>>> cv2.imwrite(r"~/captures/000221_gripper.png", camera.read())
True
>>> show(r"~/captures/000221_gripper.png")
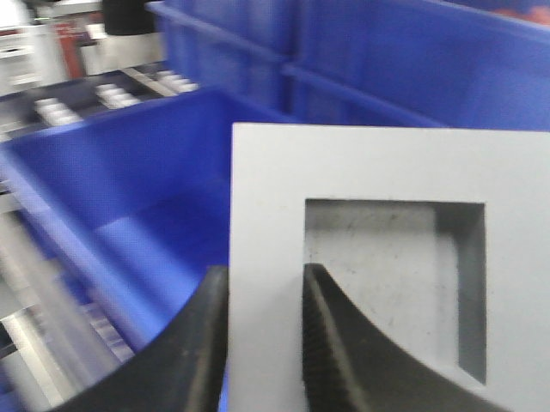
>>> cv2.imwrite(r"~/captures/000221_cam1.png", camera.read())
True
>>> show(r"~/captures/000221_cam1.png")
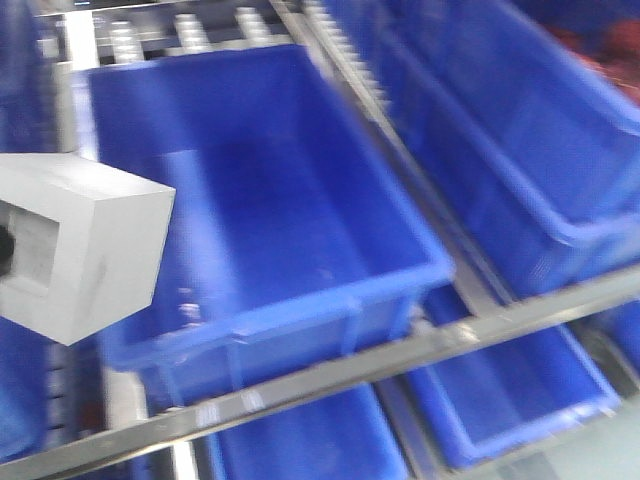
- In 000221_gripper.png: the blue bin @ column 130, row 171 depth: 0.633 metres
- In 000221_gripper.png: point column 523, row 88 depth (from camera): 0.502 metres
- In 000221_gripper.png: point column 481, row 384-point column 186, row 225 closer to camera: point column 481, row 384
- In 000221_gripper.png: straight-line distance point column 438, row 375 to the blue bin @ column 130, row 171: 0.610 metres
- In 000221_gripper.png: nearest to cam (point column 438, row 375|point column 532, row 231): point column 438, row 375
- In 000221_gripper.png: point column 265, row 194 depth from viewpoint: 0.110 metres
